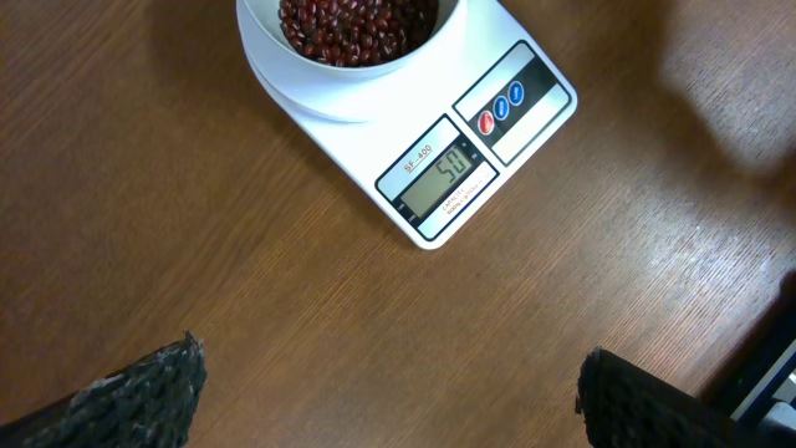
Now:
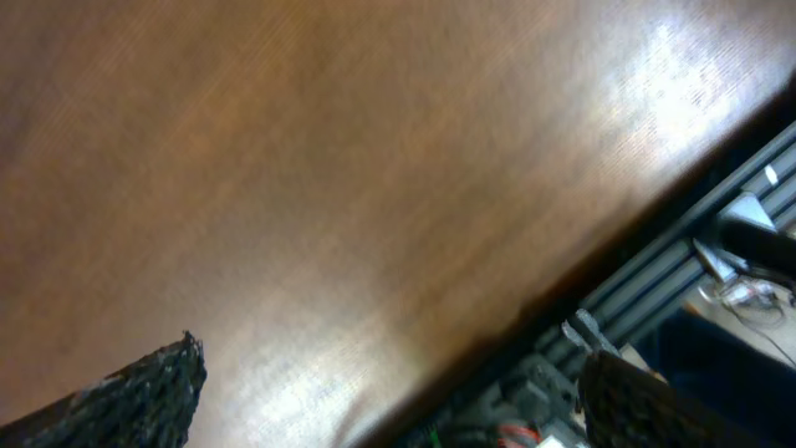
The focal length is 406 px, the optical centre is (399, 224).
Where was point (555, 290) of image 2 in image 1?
out of view
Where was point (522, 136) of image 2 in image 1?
[552, 352]
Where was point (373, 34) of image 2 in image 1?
[421, 280]
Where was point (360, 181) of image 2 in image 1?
[413, 398]
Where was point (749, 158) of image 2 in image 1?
[769, 364]
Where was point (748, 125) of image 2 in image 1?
[757, 330]
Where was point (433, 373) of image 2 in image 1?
out of view
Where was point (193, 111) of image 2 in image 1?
[278, 345]
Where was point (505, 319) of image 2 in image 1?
out of view
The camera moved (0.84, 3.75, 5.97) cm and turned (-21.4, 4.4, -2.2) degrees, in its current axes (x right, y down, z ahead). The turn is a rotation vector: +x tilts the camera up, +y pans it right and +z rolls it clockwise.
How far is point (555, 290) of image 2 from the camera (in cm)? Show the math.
In image 1: out of view, so can't triangulate
Estimated depth: about 29.9 cm
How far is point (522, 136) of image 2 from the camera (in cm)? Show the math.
In image 1: (552, 352)
Lens distortion: small
Corrected for the turn = (552, 352) rotated by (21.4, -4.4, 2.2) degrees = (509, 200)
Shift in y = 200 - 136 = 64 px
Pixels from centre = 200 - 224 = -24 px
Depth = (focal length * move down - pixels from centre * move ahead) / shift = (406 * 3.75 - (-24) * 5.97) / 64 = (1522.5 - (-143.28)) / 64 = 1665.78 / 64 = 26.0 cm
